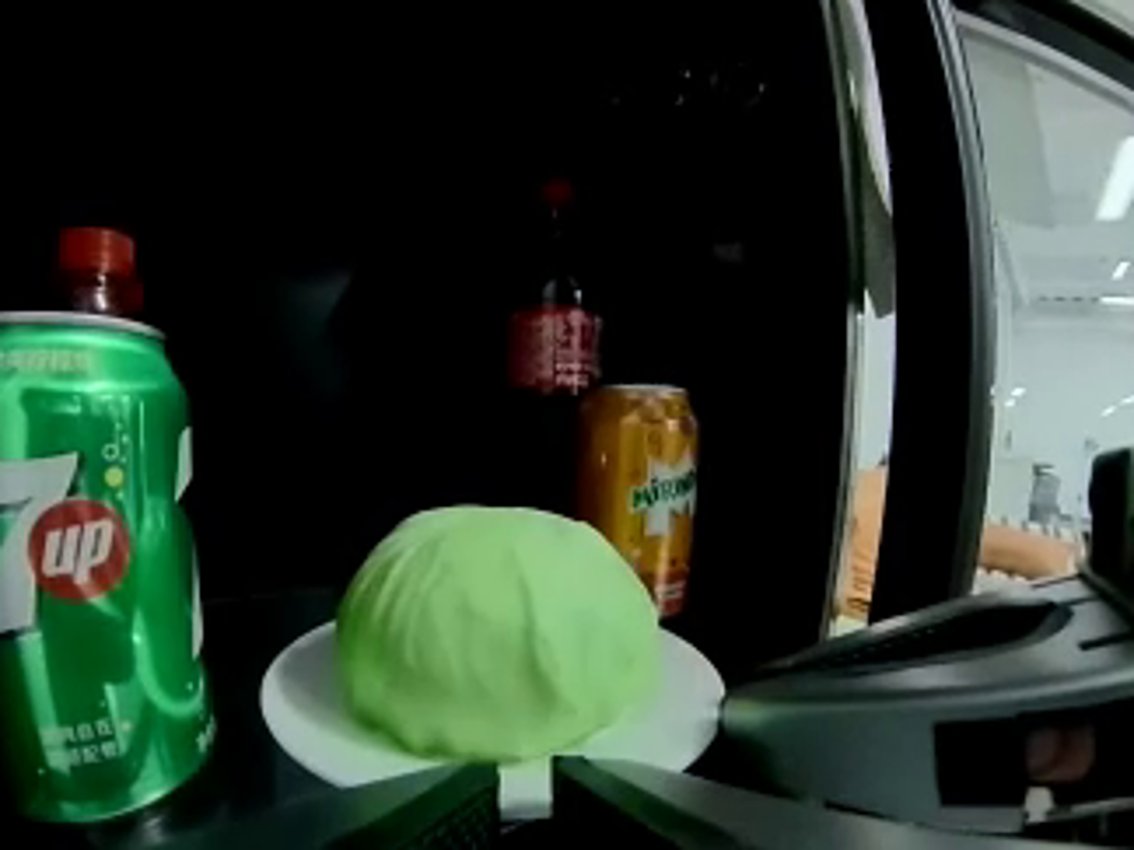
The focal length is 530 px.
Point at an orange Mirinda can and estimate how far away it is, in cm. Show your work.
Pixel: (635, 431)
Endpoints: (579, 501), (694, 501)
Apparent size = 694 - 579 = 115 px
True size ≈ 5.3 cm
Distance = focal length * true size / apparent size = 530 * 5.3 / 115 = 24.4 cm
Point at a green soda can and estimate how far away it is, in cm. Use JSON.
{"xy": [61, 407], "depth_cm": 8.0}
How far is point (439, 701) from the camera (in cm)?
13.3
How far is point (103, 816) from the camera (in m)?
0.09
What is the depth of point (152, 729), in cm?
9.8
